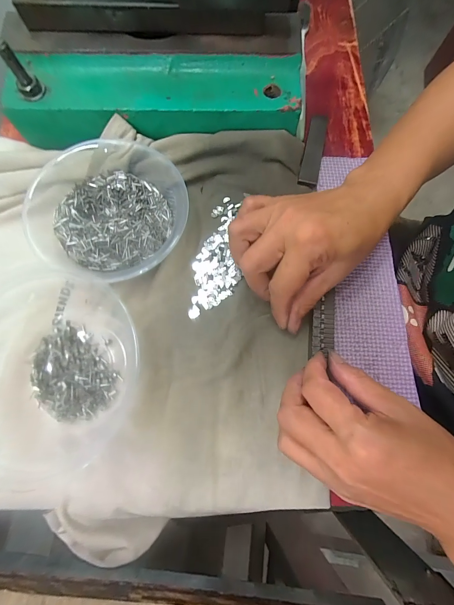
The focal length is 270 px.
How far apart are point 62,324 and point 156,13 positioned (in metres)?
0.27

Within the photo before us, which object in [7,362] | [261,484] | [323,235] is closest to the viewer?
[323,235]

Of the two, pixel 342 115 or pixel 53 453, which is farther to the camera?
pixel 342 115

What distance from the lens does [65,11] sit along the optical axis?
217 millimetres

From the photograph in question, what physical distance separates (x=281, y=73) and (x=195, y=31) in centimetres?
8.0

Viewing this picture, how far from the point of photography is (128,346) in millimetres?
225

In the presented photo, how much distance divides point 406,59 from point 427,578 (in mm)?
1810

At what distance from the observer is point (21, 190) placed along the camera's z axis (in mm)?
252

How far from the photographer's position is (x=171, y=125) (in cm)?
23.9

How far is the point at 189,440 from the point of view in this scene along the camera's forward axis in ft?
0.67

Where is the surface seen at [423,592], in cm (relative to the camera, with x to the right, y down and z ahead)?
(14.0, 20.8, 19.1)

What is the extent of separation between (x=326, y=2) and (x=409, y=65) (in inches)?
53.69

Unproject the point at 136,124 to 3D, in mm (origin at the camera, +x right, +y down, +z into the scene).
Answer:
(-82, -160, 240)

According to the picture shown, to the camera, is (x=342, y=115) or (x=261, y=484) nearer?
(x=261, y=484)

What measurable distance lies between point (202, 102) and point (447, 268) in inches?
10.37

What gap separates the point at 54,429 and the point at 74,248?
14.4cm

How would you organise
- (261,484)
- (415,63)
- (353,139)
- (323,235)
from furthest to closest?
(415,63) → (353,139) → (261,484) → (323,235)

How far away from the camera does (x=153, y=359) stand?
0.22 metres

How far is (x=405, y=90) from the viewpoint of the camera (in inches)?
48.73

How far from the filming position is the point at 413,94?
1.24 meters

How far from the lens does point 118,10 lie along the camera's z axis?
0.709 feet

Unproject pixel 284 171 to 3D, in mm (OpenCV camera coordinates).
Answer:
(55, -125, 255)

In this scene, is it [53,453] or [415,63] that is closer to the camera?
[53,453]
